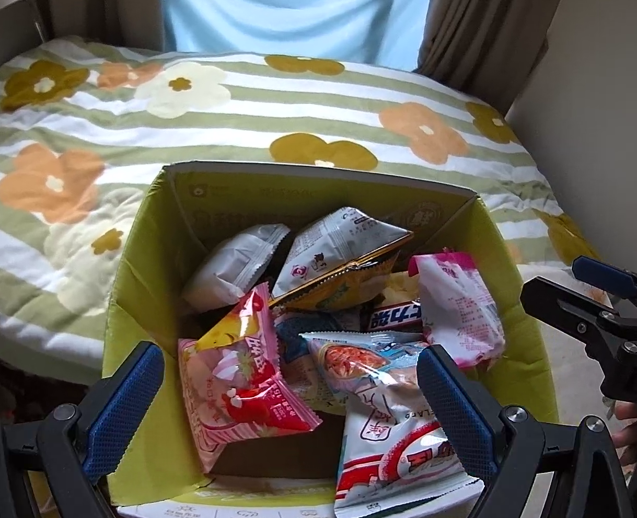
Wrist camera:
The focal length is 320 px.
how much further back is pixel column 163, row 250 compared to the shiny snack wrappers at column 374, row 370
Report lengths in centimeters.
6.1 centimeters

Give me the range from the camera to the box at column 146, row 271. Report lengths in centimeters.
21.3 centimeters

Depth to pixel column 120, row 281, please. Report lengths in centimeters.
17.6 centimeters

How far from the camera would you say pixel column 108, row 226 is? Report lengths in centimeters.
53.0 centimeters

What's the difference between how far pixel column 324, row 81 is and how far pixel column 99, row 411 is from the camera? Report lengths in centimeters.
87.9 centimeters

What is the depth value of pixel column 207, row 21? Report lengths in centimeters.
95.9 centimeters

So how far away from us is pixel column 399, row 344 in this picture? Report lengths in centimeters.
23.0 centimeters

